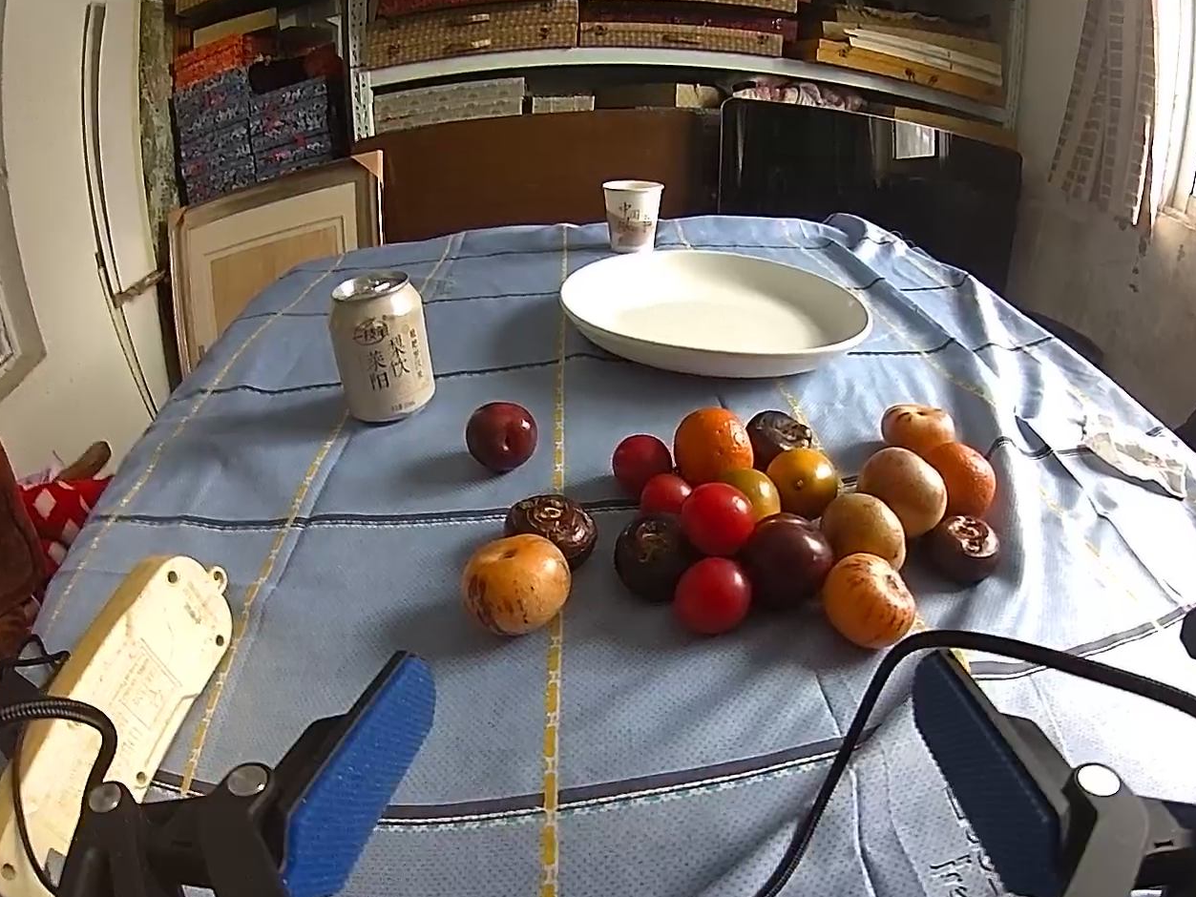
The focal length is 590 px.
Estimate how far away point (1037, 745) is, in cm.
7.0
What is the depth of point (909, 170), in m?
1.361
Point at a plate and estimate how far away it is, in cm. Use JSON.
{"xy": [682, 311], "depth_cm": 50.8}
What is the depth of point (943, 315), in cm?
56.4
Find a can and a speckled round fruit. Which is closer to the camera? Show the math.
Can: at (381, 349), depth ≈ 32.7 cm
Speckled round fruit: at (514, 587), depth ≈ 21.5 cm
Comparison: 21.5 < 32.7
Closer to the camera: speckled round fruit
